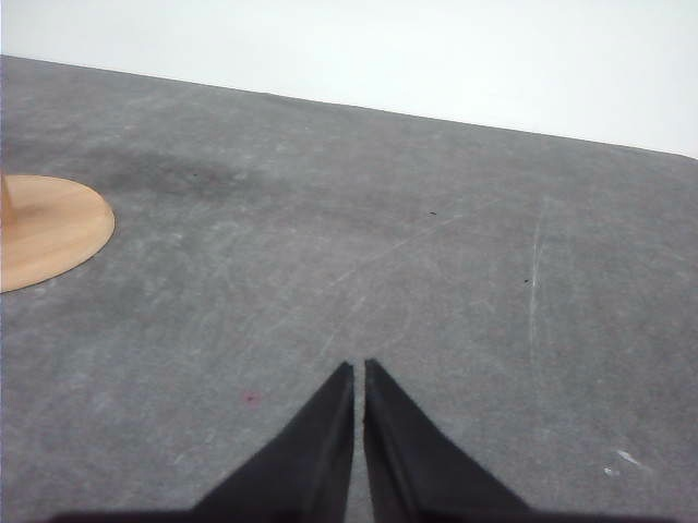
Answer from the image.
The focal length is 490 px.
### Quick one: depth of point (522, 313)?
Approx. 14 inches

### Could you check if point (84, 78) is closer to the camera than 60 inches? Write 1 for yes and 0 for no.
1

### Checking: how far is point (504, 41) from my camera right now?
Approx. 25 inches

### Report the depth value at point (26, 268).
Approx. 12 inches

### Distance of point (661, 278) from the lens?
Approx. 16 inches

